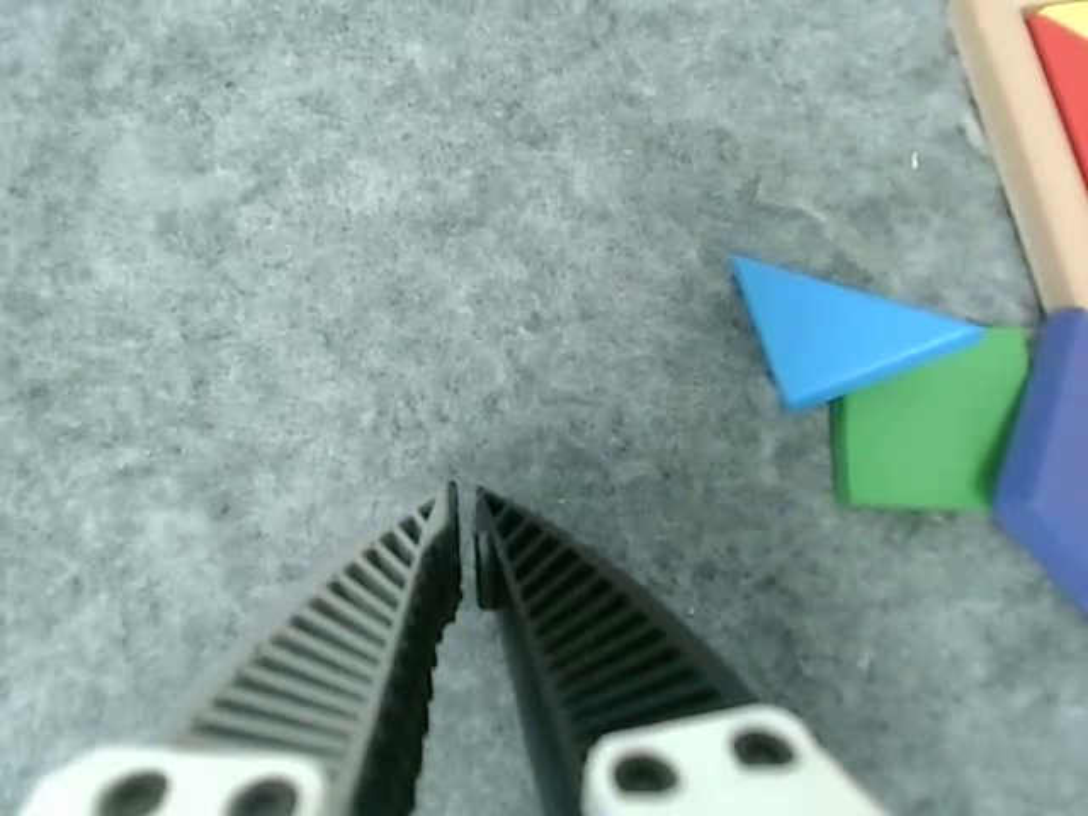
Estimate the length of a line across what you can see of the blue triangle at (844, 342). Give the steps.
True span ≈ 2.0 cm
Edge pixels: (828, 400), (859, 292)
Apparent span = sqrt((859 - 828)^2 + (400 - 292)^2) = 112 px
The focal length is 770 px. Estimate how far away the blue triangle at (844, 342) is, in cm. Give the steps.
Depth = focal length * true span / apparent span = 770 * 2.0 / 112 = 13.8 cm
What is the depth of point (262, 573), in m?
0.140
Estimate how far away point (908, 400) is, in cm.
13.9
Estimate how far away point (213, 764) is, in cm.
7.0
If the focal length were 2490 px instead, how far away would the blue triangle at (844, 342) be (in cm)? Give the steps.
Depth = focal length * true span / apparent span = 2490 * 2.0 / 112 = 44.5 cm
